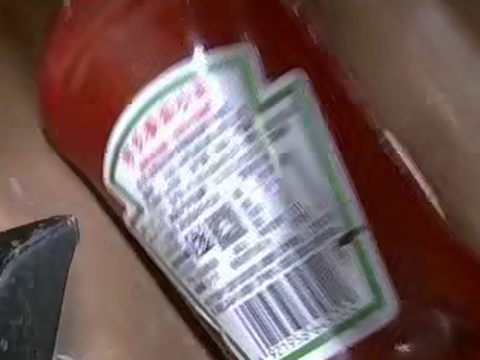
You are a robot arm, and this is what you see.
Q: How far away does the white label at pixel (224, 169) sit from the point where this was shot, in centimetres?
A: Approximately 11.3cm.
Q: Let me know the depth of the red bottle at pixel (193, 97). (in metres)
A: Approximately 0.114m.
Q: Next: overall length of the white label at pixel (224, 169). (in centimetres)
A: Approximately 6.1cm.
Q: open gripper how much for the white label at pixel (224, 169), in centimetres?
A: Approximately 4.2cm.
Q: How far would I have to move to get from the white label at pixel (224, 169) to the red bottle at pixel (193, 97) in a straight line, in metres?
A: Approximately 0.015m.
